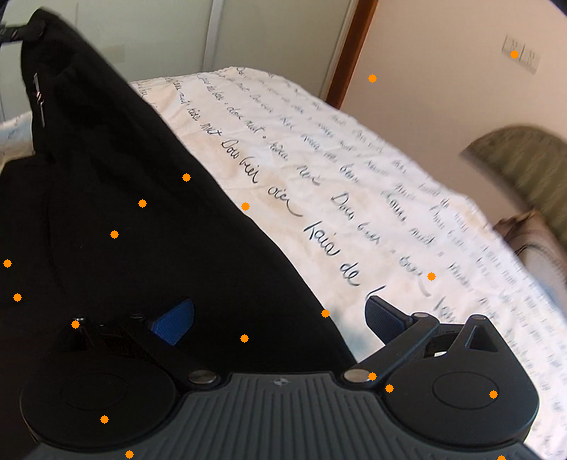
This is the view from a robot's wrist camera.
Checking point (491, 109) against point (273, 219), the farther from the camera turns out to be point (491, 109).
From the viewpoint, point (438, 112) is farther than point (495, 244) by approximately 0.60 m.
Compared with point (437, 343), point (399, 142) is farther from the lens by 1.04 m.
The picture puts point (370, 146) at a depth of 0.38 m.
